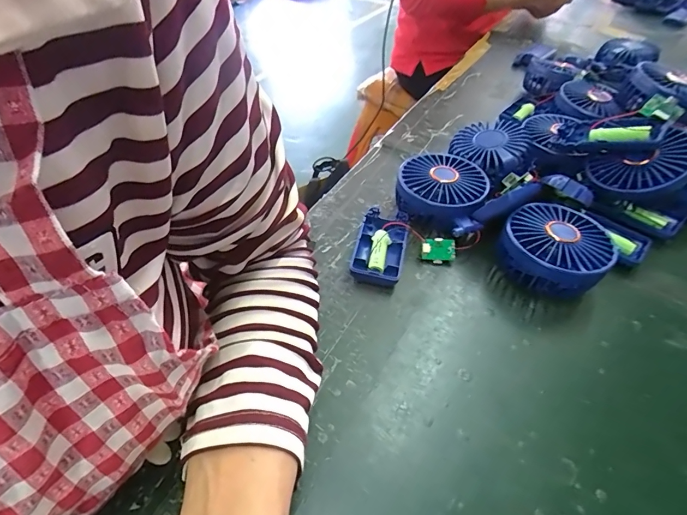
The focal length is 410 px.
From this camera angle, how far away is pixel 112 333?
142mm

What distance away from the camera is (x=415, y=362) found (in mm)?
320

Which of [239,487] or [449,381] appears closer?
[239,487]

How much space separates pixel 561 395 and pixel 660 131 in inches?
10.96

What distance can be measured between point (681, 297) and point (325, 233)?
12.76 inches

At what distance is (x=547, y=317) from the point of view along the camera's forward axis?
361 millimetres

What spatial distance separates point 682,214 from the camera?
0.467 metres

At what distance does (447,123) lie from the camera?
569 millimetres

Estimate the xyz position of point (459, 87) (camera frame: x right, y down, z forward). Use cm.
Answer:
(17.7, -26.5, 65.2)

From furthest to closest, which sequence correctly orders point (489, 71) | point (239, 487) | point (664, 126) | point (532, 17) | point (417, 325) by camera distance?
point (532, 17)
point (489, 71)
point (664, 126)
point (417, 325)
point (239, 487)

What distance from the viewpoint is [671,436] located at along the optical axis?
29.7 cm

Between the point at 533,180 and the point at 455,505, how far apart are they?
30.0cm

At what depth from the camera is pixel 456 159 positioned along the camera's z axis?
0.443 meters

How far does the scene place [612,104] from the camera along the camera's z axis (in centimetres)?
51.4

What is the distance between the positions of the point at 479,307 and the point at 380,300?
8.5 centimetres

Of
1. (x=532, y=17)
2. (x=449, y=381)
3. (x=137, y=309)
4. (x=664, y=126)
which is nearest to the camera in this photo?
(x=137, y=309)

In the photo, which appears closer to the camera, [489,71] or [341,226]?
[341,226]

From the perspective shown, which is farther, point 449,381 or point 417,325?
point 417,325

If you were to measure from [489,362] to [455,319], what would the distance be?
4.3cm

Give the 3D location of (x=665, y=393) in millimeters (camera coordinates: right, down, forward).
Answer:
(233, 99, 321)

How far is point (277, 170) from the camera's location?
236 mm

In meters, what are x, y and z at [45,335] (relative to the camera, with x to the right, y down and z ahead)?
(-0.101, 0.027, 0.129)
